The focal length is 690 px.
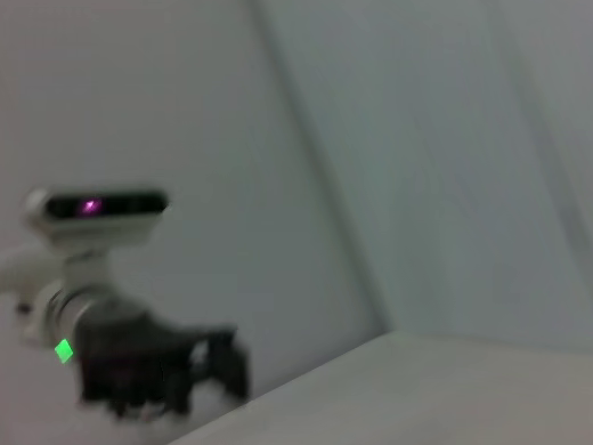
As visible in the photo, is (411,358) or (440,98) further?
(411,358)

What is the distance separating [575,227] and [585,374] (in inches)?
5.48

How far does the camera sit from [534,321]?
0.678 metres

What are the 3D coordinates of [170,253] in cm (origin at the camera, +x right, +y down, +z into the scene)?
(-16.5, 4.1, 90.8)

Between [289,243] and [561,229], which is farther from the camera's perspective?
[289,243]

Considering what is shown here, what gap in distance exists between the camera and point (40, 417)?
807mm

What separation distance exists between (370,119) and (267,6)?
24.4cm

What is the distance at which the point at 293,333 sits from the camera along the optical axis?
0.957m

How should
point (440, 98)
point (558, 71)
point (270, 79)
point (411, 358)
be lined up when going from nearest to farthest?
point (558, 71) → point (440, 98) → point (411, 358) → point (270, 79)

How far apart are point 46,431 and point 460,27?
24.74 inches

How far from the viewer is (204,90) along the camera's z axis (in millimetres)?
953

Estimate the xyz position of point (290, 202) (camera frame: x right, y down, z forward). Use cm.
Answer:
(-0.9, -2.8, 98.1)

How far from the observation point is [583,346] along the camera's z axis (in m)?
0.637

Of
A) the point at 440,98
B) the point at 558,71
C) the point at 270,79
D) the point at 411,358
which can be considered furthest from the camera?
the point at 270,79

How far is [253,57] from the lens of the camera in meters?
0.988

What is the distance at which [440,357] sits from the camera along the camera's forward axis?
2.616 ft

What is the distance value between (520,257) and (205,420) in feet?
1.517

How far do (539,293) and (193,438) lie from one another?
1.488 feet

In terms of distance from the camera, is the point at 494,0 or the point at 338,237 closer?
the point at 494,0

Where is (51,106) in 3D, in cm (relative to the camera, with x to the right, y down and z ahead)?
(-29.9, -14.1, 86.5)

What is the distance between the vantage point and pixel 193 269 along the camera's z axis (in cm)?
91.9

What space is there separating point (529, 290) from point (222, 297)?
422 millimetres

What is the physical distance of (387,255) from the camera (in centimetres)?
87.0
